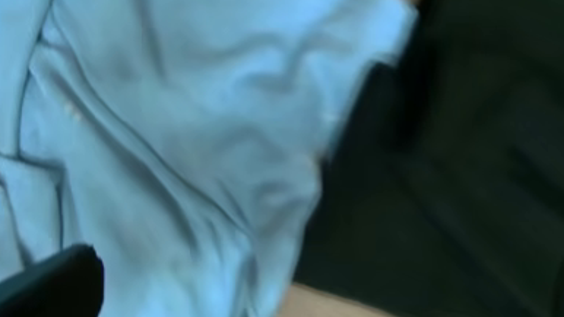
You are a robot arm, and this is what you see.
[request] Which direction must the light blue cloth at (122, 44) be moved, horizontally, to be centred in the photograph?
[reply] right
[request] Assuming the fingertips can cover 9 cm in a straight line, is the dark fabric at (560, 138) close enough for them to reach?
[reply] no
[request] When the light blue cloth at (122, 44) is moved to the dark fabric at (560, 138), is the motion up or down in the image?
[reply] down
